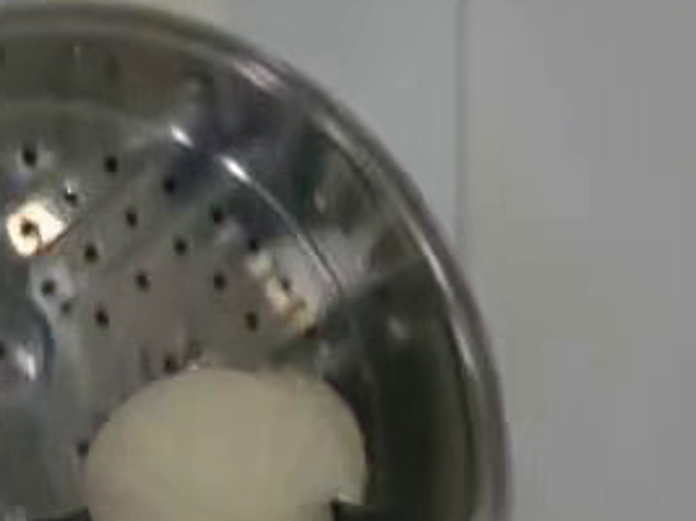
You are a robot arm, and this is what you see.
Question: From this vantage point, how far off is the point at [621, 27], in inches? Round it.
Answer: 23 inches

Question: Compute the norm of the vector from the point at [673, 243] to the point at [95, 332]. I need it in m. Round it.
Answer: 0.35 metres

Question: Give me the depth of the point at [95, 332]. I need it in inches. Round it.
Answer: 13 inches

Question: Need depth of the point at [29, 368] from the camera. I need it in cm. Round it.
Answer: 31 centimetres

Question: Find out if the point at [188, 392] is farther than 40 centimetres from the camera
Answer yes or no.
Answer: No

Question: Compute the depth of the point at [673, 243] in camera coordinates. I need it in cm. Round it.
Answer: 54 centimetres

